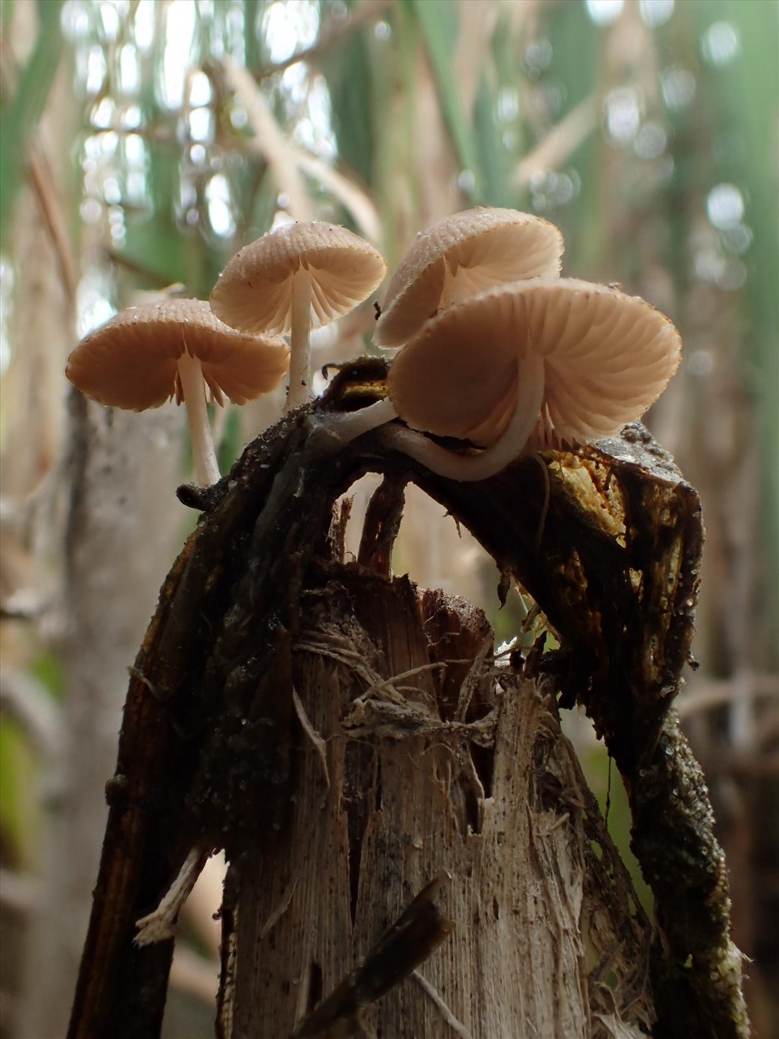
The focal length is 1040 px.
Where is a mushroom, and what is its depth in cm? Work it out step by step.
Location: (528, 372)
Edges: (374, 405), (675, 330)
Size in the image = sqrt((675 - 374)^2 + (405 - 330)^2) = 310 px
Actual size: about 1.3 cm
Distance = focal length * actual size / size in the image = 1040 * 1.3 / 310 = 4.4 cm
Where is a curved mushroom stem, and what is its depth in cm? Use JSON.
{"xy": [494, 450], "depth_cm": 4.3}
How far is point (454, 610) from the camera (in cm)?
4.9
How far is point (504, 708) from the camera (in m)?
0.044
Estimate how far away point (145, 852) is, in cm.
4.2
